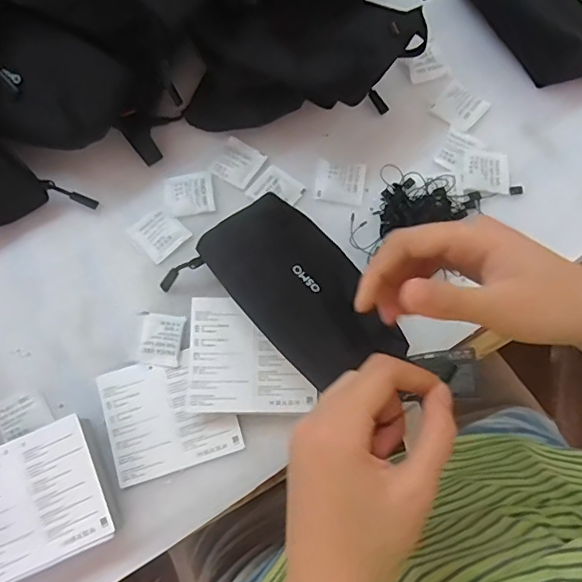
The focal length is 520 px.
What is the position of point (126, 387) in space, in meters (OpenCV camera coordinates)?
(-0.132, 0.078, 0.414)

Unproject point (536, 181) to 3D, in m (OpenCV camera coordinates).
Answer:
(0.216, -0.097, 0.454)

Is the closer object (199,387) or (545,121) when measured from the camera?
(199,387)

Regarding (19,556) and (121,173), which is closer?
(19,556)

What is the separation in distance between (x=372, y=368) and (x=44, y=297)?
316 mm

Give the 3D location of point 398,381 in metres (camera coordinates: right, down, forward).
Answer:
(0.052, 0.044, 0.250)

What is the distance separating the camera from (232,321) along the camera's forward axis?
413 millimetres

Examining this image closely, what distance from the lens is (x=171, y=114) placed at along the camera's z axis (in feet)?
1.537

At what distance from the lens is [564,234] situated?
0.451m

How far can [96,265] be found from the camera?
0.442 meters

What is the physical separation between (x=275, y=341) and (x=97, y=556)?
0.210m

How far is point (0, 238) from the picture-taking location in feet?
1.468

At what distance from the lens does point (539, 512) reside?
348 mm

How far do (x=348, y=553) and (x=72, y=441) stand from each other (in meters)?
0.240

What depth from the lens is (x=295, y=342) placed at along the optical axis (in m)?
0.370

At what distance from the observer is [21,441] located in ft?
1.251

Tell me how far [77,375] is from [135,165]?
191 millimetres

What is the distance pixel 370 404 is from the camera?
9.45 inches

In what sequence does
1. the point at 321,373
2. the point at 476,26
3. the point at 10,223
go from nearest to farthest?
the point at 321,373 < the point at 10,223 < the point at 476,26

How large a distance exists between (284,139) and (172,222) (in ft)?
0.419

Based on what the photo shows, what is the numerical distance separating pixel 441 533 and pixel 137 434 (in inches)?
9.31

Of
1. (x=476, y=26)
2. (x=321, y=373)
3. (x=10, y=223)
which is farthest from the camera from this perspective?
(x=476, y=26)

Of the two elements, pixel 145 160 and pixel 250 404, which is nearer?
pixel 250 404
